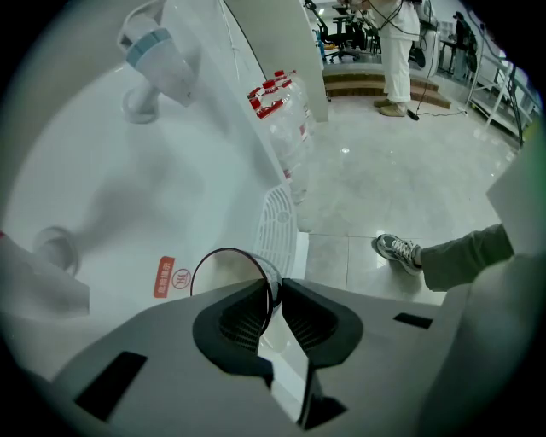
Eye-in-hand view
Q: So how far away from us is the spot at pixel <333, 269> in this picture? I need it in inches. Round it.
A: 20 inches
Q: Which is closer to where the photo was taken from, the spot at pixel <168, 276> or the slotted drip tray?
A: the spot at pixel <168, 276>
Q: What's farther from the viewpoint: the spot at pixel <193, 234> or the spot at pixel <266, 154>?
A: the spot at pixel <266, 154>
